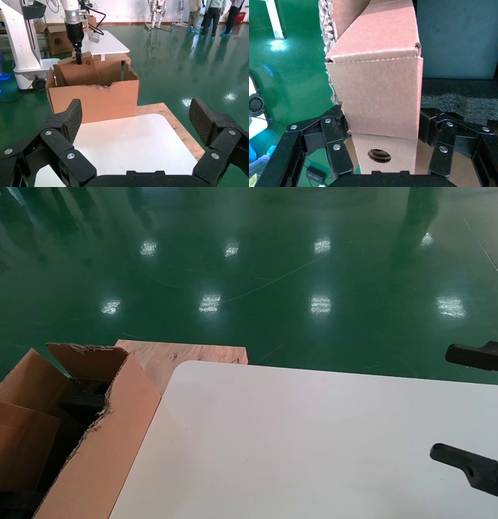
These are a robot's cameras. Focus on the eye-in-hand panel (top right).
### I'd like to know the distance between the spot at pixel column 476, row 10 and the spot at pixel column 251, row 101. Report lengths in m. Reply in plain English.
From the spot at pixel column 476, row 10 to the spot at pixel column 251, row 101 it is 1.816 m.

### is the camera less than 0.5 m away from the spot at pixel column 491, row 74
yes

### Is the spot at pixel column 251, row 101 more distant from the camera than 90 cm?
yes

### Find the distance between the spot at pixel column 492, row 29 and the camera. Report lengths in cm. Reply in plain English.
In camera coordinates, the spot at pixel column 492, row 29 has a depth of 31.1 cm.

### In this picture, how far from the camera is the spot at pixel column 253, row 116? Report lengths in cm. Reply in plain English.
Relative to the camera, the spot at pixel column 253, row 116 sits at a depth of 154.9 cm.

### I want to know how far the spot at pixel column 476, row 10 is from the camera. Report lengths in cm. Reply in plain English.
The spot at pixel column 476, row 10 has a depth from the camera of 30.8 cm.

